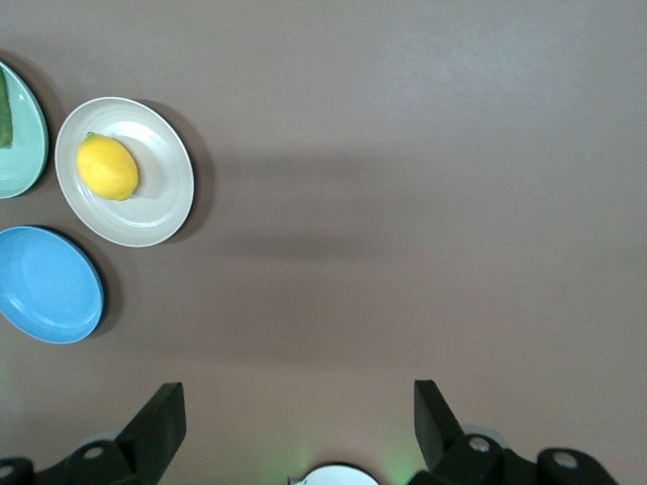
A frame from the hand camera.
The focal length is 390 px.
Relative to where the jaws point in the wrist view, the lemon near (108,168) is 11.6 centimetres up.
The side of the gripper that the lemon near (108,168) is on is the left.
From the lens, the lemon near (108,168) is about 48.2 centimetres away.
